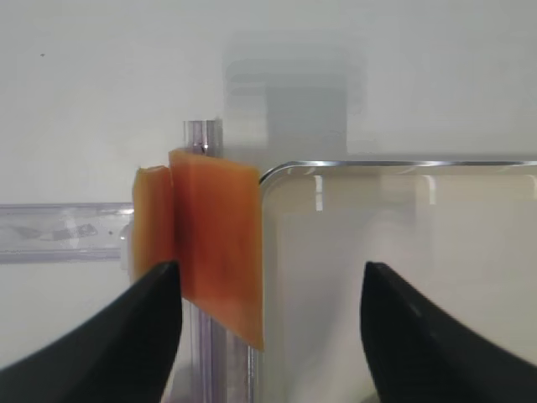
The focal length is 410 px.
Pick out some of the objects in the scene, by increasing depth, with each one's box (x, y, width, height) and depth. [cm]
- orange block: [130, 166, 46, 113], 17.5 cm
- orange block: [169, 149, 94, 200], 19.2 cm
- clear plastic tube: [0, 203, 133, 61], 25.3 cm
- beige tray: [251, 162, 286, 241], 27.8 cm

